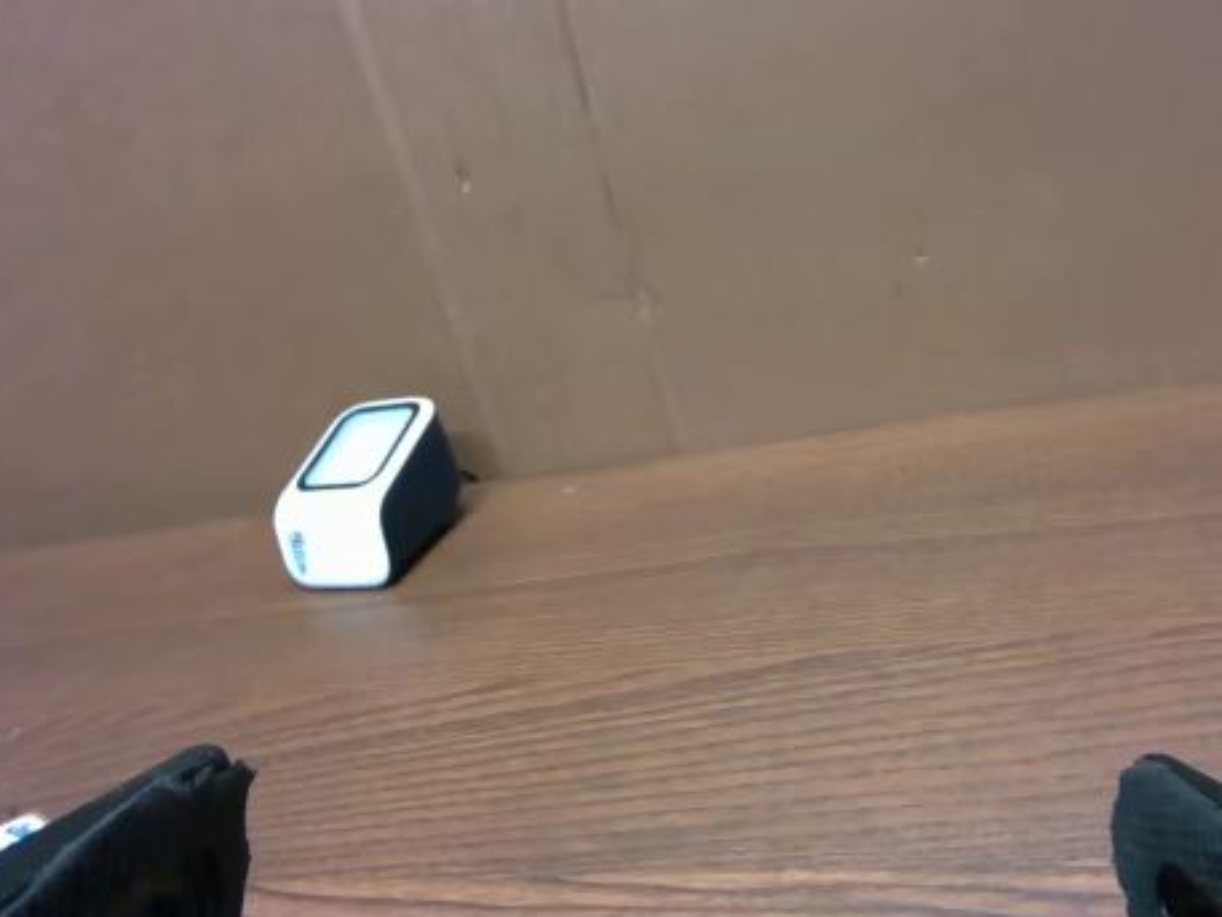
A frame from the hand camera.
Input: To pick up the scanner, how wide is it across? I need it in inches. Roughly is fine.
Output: ~6 inches
